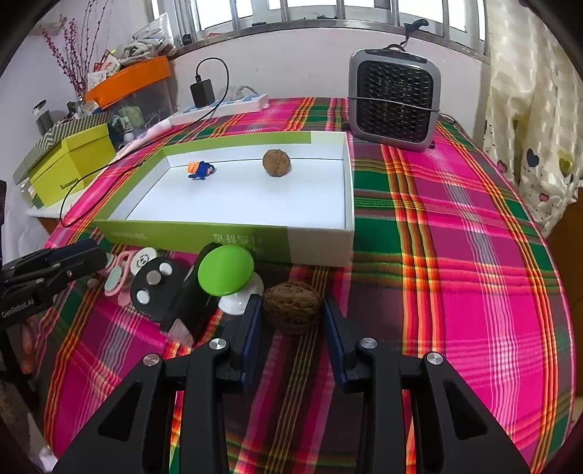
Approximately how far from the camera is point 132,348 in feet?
0.386

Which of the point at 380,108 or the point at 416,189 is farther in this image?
the point at 380,108

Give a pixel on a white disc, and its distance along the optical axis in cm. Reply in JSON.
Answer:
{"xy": [144, 260], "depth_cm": 14.5}

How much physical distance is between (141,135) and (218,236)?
1.454 ft

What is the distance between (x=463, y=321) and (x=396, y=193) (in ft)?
0.434

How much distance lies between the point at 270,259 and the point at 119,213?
0.190m

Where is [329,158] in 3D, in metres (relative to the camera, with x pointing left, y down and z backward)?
(-0.044, -0.096, -0.235)

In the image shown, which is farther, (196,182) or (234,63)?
(234,63)

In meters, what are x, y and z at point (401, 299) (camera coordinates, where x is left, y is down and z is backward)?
(-0.071, 0.035, -0.128)

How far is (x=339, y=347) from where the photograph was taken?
7.4 centimetres

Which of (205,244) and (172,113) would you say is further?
(172,113)

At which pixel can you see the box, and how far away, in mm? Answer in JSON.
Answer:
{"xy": [233, 237], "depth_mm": 139}

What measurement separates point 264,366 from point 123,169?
0.422m

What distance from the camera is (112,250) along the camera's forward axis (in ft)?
0.605

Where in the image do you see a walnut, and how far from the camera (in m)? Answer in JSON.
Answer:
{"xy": [293, 307], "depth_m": 0.107}

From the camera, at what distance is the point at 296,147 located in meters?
0.231

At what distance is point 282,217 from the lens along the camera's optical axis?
0.602 ft

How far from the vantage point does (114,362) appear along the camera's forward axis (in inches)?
4.28

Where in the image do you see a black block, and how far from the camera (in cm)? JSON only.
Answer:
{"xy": [160, 291], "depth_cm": 12.9}

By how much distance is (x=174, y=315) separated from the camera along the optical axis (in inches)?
4.16

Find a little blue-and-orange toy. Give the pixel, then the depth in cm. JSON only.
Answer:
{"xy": [200, 169], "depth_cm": 23.0}

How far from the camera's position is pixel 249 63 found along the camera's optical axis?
0.454 m
